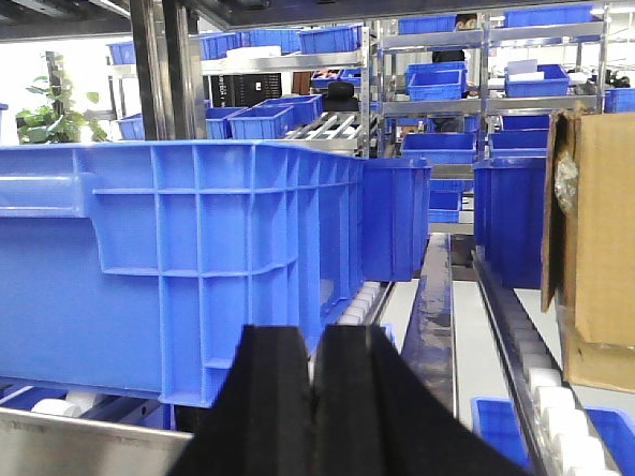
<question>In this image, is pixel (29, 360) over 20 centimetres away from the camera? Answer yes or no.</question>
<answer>yes</answer>
